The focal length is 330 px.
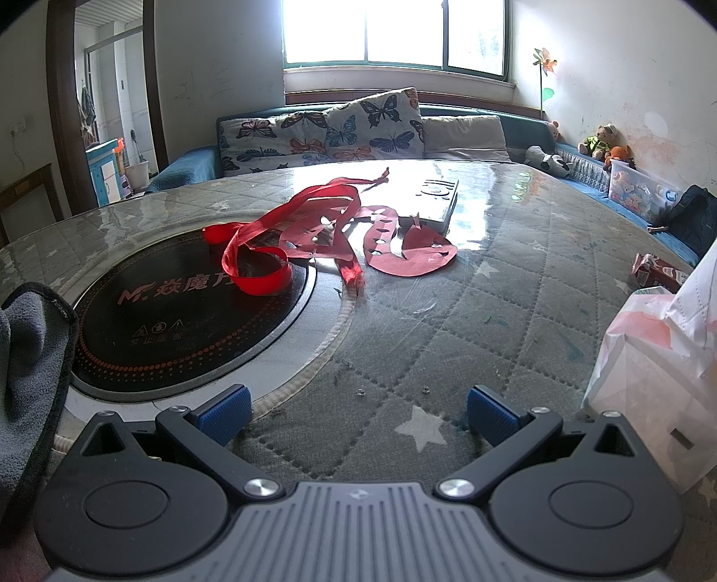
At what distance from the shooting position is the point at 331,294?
22.3cm

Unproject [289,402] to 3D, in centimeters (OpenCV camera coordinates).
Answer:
(-3.3, 4.5, 15.2)

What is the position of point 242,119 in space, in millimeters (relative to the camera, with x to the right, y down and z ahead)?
(-597, -968, 1444)

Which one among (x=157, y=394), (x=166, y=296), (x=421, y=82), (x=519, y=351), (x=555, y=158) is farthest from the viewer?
(x=421, y=82)

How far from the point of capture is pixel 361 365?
17.1 centimetres

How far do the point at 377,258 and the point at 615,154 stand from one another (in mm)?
2108

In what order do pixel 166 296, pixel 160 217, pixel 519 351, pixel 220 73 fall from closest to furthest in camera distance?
pixel 519 351
pixel 166 296
pixel 160 217
pixel 220 73

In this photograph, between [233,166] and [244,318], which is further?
[233,166]

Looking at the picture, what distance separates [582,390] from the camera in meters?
0.15

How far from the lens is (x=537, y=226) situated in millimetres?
329

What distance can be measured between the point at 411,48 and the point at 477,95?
68.8cm

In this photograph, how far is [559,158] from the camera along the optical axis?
1721 mm

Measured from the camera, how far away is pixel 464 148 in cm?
168.5

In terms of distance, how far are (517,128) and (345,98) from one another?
1.15 m

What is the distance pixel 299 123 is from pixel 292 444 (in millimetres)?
1703

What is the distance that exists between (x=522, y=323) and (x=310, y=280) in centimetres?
14.8

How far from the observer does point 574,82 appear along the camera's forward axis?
1.54 meters

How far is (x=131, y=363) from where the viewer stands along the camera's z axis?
16.7 cm

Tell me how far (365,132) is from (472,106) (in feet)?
3.61

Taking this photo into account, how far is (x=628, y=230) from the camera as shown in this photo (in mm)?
355

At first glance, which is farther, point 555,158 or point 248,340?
point 555,158

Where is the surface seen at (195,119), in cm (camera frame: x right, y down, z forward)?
(-91.2, -105.4, 148.2)

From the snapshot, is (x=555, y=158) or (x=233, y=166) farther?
(x=555, y=158)
